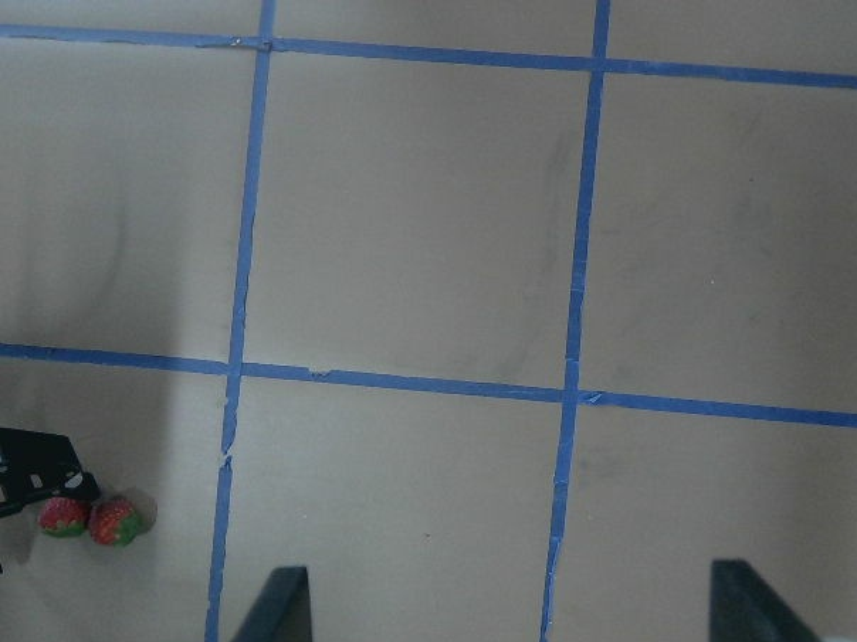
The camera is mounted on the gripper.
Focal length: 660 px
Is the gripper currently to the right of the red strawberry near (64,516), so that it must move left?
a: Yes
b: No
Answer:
a
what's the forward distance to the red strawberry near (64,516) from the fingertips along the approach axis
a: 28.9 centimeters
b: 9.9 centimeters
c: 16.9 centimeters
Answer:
a
